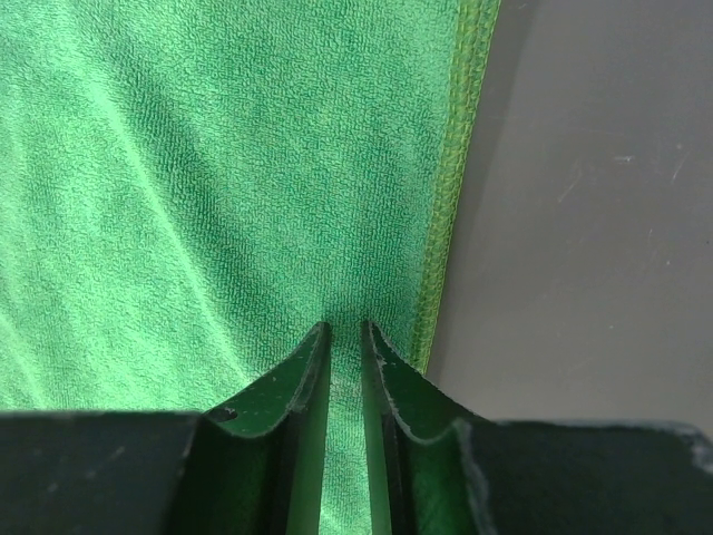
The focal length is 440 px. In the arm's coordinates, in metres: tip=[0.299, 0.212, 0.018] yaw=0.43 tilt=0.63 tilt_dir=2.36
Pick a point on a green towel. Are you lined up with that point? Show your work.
Green towel: at (231, 173)
Spot straight below the gripper: (346, 328)
Offset right in the image ≈ -0.038 m
Offset up in the image ≈ 0.052 m
Image right, in the arm's axes = (cos(yaw), sin(yaw)) = (cos(0.43), sin(0.43)) = (0.909, 0.417)
Image up, in the arm's axes = (-sin(yaw), cos(yaw)) = (-0.417, 0.909)
Move = offset right × image right + offset up × image up = -0.038 × (0.909, 0.417) + 0.052 × (-0.417, 0.909) = (-0.056, 0.031) m
Target = tip + move = (0.299, 0.212) + (-0.056, 0.031) = (0.243, 0.243) m
Length of the move = √((-0.056)² + 0.031²) = 0.064 m
Lined up (within 0.02 m)? 0.064 ≥ 0.02, so no
